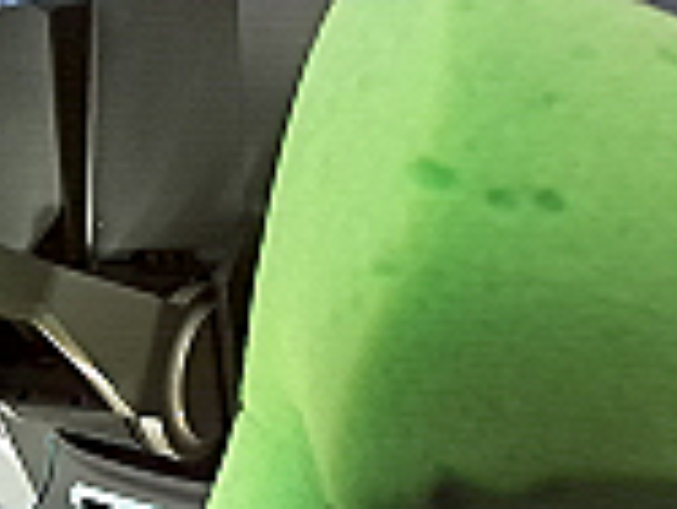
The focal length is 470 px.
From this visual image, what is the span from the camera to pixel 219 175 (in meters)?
0.400

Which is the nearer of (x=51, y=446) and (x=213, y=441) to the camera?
(x=213, y=441)

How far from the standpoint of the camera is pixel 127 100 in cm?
42.8

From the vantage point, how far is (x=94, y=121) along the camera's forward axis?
439mm

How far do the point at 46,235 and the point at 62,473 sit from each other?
0.804ft

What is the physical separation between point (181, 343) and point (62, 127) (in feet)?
0.839

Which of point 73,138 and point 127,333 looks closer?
point 127,333

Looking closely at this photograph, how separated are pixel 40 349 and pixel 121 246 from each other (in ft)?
0.676

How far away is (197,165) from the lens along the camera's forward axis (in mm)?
407

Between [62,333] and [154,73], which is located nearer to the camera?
[62,333]

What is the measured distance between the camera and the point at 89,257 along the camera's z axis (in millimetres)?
449

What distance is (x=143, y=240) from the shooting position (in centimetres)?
43.4

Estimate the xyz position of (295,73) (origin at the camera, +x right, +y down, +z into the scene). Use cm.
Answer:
(-3.1, -13.0, 33.8)

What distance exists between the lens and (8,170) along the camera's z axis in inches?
17.23

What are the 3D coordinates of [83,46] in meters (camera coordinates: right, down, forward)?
(-0.237, -0.195, 0.424)

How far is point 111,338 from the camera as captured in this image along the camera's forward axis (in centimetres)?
26.9

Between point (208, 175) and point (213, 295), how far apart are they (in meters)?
0.113

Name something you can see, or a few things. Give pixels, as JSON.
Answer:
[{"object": "sponge", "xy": [511, 257]}]
